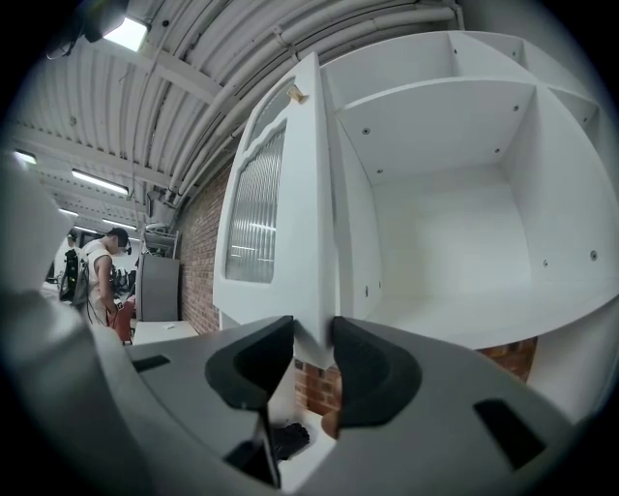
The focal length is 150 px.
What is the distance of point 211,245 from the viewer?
3.652ft

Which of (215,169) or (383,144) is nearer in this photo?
(383,144)

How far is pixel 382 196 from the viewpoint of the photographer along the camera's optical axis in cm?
37.1

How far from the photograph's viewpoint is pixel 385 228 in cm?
35.7

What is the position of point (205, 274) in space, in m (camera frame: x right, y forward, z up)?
(-0.931, 1.100, -0.263)

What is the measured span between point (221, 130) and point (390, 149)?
4.663 feet

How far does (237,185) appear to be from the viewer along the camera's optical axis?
262mm

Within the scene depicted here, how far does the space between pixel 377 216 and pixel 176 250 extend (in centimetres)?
298.4

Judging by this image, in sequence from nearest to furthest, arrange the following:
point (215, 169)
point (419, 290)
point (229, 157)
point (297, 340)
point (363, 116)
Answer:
point (297, 340) < point (363, 116) < point (419, 290) < point (229, 157) < point (215, 169)

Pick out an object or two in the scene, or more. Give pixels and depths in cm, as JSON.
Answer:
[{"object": "cabinet door", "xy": [285, 193], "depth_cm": 13.2}]

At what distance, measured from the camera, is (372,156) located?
0.933 feet

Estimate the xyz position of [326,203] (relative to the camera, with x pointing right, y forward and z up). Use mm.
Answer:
(12, 117, 33)

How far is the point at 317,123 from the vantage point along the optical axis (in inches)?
5.08

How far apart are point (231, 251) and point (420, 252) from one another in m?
0.399

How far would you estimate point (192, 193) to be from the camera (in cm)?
208.5

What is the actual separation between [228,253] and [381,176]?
403 millimetres

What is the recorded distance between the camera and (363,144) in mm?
254

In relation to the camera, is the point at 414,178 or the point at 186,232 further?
the point at 186,232
